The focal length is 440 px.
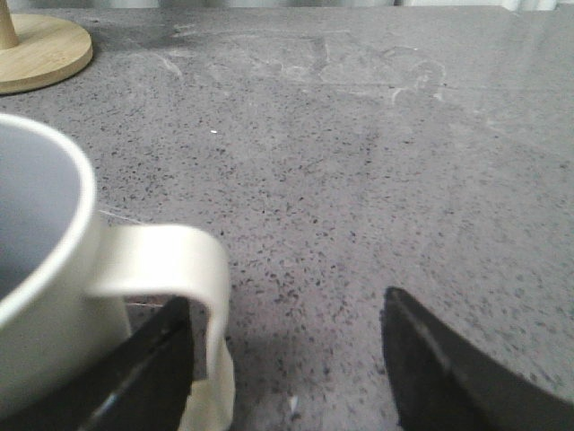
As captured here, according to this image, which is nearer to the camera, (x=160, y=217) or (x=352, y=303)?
(x=352, y=303)

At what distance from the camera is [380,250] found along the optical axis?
206mm

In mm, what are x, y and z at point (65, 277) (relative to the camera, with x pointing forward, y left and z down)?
(77, 39, 13)

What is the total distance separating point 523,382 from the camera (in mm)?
73

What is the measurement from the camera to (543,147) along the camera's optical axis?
28.4 centimetres

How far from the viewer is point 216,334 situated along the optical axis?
10.0cm

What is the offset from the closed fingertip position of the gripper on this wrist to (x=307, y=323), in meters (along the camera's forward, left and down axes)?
(0.056, -0.006, 0.014)

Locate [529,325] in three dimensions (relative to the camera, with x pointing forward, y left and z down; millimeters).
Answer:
(177, -95, 48)

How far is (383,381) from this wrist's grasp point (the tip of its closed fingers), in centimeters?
5.8

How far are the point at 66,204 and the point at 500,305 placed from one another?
0.166 meters

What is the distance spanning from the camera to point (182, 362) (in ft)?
0.363

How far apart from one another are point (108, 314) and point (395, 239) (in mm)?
149

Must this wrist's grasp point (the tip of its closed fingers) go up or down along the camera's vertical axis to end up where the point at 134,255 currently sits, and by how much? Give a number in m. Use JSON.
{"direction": "up", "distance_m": 0.022}

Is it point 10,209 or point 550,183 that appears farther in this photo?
point 550,183

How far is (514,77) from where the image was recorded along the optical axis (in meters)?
0.369

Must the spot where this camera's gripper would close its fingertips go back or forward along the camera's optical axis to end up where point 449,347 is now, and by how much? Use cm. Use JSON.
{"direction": "back", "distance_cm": 3.2}

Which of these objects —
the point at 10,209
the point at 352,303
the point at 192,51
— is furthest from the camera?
the point at 192,51

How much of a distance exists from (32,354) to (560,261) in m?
0.213

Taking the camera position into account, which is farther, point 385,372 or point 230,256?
point 230,256

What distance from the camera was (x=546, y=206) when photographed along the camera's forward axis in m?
0.237

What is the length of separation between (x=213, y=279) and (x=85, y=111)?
249mm

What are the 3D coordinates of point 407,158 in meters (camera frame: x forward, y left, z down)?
(0.268, -0.071, -0.029)

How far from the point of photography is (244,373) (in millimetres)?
156

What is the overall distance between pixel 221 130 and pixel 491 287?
18.2 centimetres

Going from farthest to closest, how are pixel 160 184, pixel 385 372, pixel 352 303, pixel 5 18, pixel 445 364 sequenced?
1. pixel 5 18
2. pixel 160 184
3. pixel 352 303
4. pixel 385 372
5. pixel 445 364

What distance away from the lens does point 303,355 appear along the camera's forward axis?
0.532ft

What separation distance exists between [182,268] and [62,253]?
22mm
